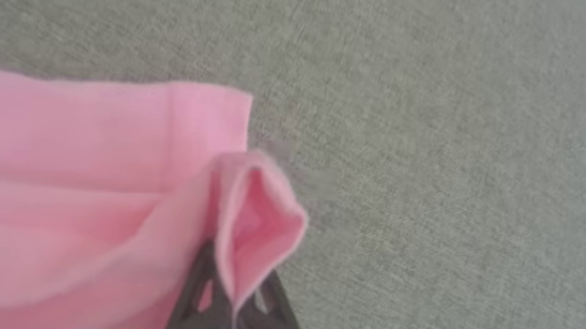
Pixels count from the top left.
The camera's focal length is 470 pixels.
**Question:** Find which of the point at (321, 110) and the point at (135, 103) lies farther from the camera.
**Answer:** the point at (321, 110)

**Question:** how far is it the point at (353, 177) to the point at (252, 80)
**Answer:** 41 millimetres

**Question:** Depth of the point at (252, 80) from the viewer?
**Answer:** 139 millimetres

**Question:** How much distance separates the camera from the point at (399, 322)?
**Answer:** 140 millimetres

